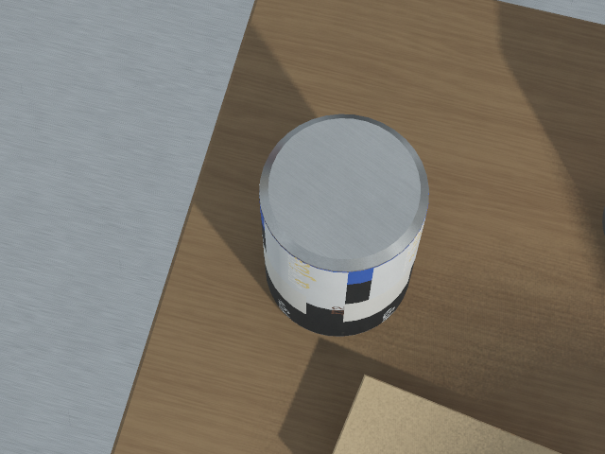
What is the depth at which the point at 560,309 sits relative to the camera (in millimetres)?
644

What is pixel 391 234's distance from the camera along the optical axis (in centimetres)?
54.1

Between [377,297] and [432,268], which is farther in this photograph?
[432,268]

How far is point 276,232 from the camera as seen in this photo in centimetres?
54.4

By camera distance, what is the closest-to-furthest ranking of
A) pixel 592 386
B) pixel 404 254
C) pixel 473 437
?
pixel 404 254 < pixel 473 437 < pixel 592 386

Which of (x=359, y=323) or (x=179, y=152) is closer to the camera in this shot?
(x=359, y=323)

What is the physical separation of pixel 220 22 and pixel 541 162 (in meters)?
1.052

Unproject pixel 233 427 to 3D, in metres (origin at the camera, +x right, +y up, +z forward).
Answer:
(-0.034, -0.098, 0.623)

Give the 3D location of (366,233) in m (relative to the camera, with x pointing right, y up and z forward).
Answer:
(0.027, -0.003, 0.541)

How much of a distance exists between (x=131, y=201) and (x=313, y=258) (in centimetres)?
106.5

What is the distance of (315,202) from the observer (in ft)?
1.791

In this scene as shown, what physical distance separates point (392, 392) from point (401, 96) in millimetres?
175

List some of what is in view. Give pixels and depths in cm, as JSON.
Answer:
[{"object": "can", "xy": [341, 222], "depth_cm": 54.3}]

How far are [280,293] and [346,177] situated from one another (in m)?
0.089

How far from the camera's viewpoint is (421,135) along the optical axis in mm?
678

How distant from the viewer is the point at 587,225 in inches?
25.98

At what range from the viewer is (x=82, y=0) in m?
1.683

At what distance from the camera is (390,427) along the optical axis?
23.19 inches
